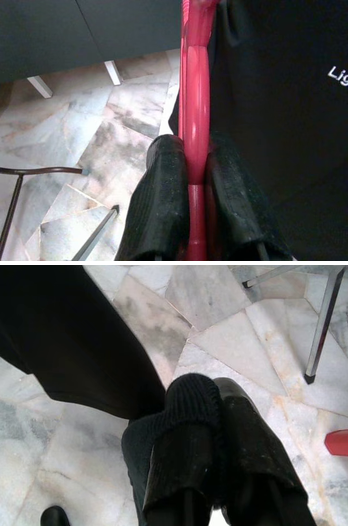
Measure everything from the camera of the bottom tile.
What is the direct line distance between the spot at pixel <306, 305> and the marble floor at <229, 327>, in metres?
roughly 0.307 metres
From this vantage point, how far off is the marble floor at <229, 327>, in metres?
roughly 0.806 metres
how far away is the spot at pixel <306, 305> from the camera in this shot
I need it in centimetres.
roughly 83.5 centimetres
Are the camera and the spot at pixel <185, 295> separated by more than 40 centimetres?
yes
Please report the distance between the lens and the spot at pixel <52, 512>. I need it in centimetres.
roughly 62.8 centimetres
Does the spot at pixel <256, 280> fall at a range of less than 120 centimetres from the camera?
yes
